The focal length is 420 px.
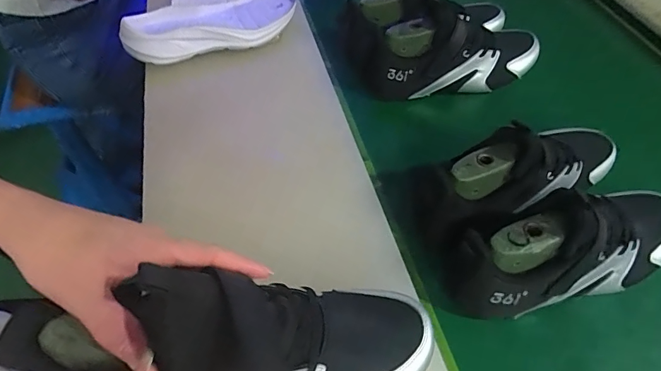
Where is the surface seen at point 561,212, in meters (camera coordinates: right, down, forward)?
(0.195, 0.023, 0.354)

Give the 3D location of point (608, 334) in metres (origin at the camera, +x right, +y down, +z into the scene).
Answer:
(0.268, 0.143, 0.404)

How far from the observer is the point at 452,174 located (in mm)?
413

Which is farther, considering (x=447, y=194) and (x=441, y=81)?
(x=441, y=81)

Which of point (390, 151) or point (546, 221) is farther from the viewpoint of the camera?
point (390, 151)

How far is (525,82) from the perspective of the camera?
0.619m

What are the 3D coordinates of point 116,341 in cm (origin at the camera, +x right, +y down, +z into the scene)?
(-12.2, 8.8, 24.7)

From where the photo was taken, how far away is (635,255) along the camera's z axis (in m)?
0.411

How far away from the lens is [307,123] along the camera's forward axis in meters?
0.510

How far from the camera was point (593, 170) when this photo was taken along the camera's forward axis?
480mm

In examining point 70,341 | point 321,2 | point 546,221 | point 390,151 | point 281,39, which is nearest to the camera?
point 70,341

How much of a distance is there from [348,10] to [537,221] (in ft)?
1.321

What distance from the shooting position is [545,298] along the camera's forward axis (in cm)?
39.4

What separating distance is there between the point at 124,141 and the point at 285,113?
0.619 meters

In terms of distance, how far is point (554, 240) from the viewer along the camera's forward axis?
0.360m

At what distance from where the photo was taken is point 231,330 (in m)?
0.236

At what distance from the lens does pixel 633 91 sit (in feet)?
2.014

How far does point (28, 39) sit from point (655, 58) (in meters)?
1.047

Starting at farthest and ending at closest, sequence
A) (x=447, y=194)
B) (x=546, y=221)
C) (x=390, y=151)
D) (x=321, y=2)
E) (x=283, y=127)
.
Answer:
(x=321, y=2), (x=390, y=151), (x=283, y=127), (x=447, y=194), (x=546, y=221)

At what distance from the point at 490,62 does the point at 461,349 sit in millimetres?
395

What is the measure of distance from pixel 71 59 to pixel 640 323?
966 millimetres

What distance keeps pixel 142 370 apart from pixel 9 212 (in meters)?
0.142

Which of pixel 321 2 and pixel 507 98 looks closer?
pixel 507 98
